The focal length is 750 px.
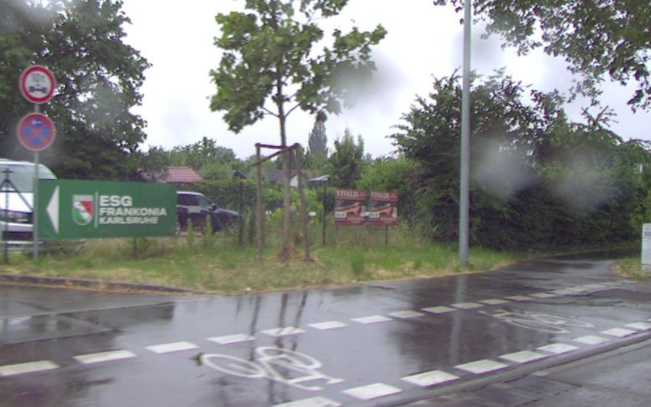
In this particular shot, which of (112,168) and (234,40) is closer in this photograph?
(234,40)

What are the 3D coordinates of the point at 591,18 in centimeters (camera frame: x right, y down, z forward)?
(775, -525, 2304)

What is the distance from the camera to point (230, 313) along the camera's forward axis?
8.40m

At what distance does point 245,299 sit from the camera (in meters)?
9.70

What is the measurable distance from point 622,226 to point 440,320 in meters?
21.7

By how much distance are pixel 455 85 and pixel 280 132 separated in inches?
354

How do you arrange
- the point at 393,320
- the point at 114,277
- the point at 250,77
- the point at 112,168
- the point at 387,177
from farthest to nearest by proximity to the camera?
1. the point at 112,168
2. the point at 387,177
3. the point at 250,77
4. the point at 114,277
5. the point at 393,320

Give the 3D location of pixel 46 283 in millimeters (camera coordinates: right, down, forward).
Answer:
(-4146, 1147, 10720)

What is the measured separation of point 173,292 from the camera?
999cm

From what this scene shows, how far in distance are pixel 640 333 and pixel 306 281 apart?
4.54m

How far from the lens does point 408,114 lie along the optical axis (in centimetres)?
2096

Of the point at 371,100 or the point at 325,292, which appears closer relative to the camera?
the point at 325,292

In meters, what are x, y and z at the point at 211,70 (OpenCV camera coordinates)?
(-1.90, -2.13, 12.24)

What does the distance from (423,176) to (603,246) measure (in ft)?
24.2

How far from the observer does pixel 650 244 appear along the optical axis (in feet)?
54.2

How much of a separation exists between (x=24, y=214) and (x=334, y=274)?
5223 millimetres

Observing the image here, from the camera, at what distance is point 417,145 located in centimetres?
2122

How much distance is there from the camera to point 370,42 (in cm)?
1233

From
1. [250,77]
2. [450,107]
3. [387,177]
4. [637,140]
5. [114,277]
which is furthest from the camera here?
[637,140]

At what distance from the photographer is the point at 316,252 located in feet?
46.8

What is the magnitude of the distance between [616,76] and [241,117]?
9697mm

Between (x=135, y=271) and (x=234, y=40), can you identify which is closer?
(x=135, y=271)

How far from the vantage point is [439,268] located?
13.9 meters
